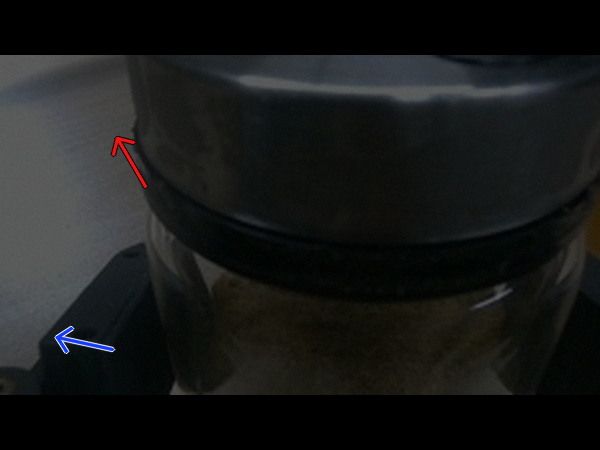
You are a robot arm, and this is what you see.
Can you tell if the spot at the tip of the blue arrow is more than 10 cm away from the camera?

no

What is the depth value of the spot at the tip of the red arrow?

roughly 20.6 cm

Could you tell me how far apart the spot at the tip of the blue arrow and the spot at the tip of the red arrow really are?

roughly 15.0 cm

